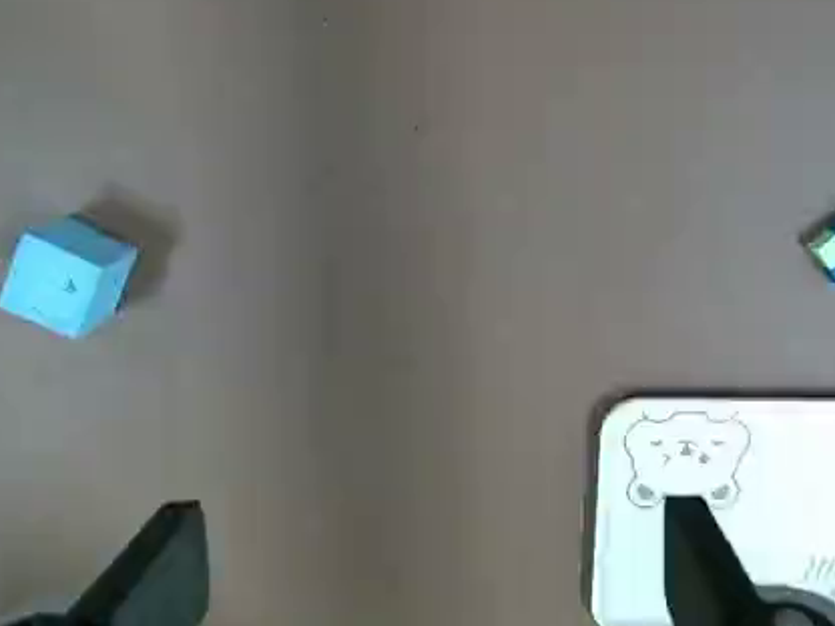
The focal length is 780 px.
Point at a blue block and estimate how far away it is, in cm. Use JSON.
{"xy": [69, 271], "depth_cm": 55.1}
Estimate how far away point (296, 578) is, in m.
0.661
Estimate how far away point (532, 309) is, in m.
0.609
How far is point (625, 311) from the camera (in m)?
0.609
